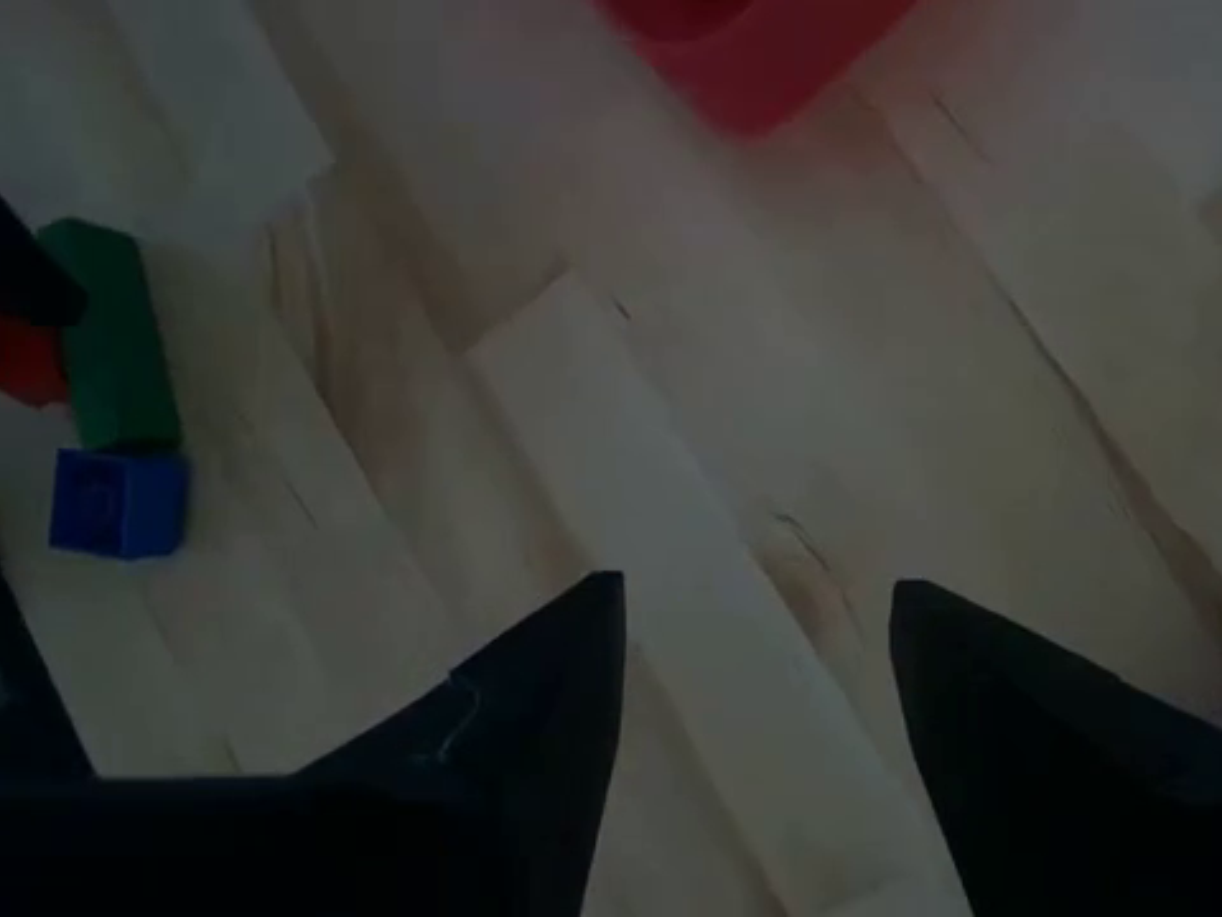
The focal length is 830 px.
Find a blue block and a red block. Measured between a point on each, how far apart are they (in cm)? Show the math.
Blue block: at (118, 492), depth ≈ 26.0 cm
Red block: at (24, 373), depth ≈ 26.1 cm
Gap across the image ≈ 4.9 cm
Depth gap = 26.1 − 26.0 = 0.1 cm
Distance = √(gap across the image² + depth gap²) = √(4.9² + 0.1²) = 4.9 cm
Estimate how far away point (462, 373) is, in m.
0.25
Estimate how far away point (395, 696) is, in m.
0.26
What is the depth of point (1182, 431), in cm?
20.1
